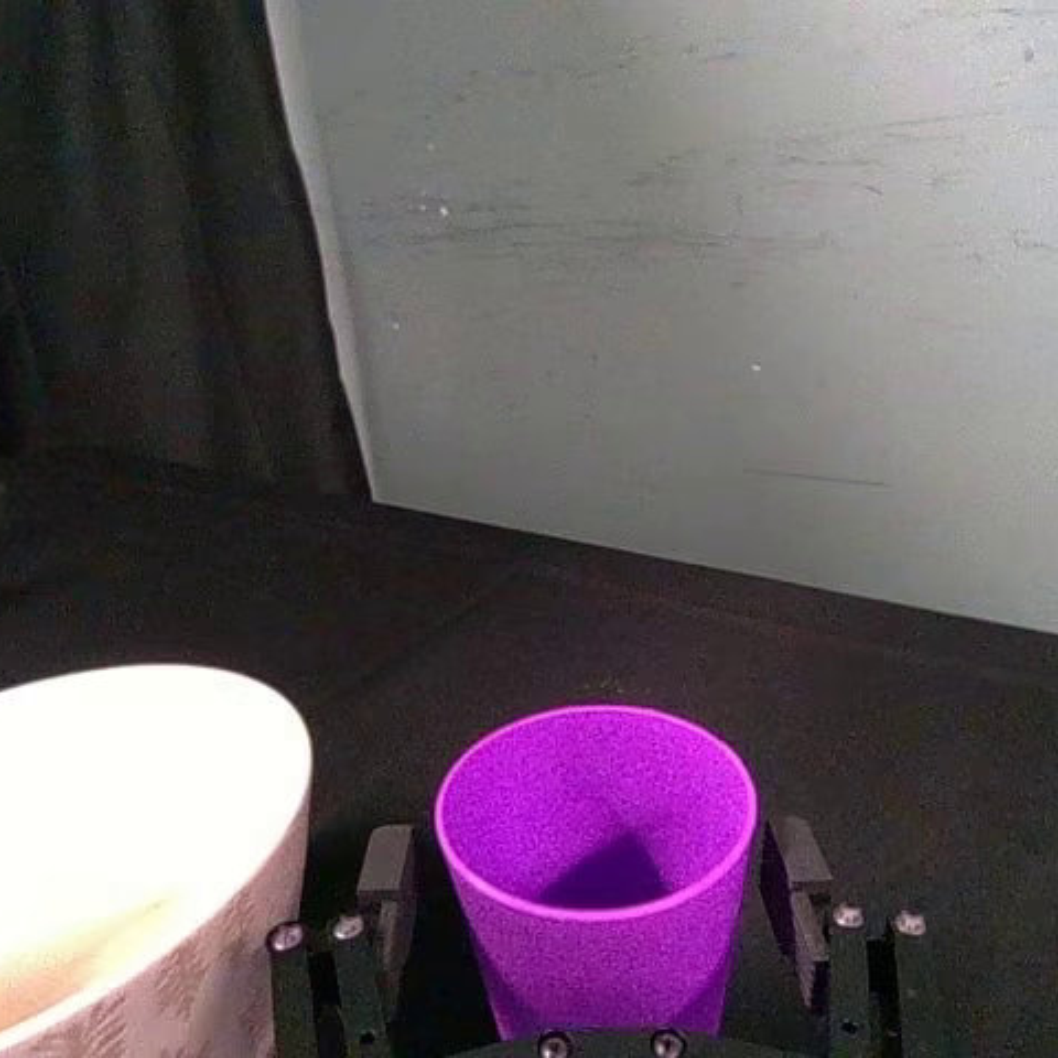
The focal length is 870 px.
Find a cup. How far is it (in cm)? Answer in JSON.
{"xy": [598, 825], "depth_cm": 21.5}
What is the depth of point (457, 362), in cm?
89.7
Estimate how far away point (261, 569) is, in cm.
50.9
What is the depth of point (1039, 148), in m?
0.551
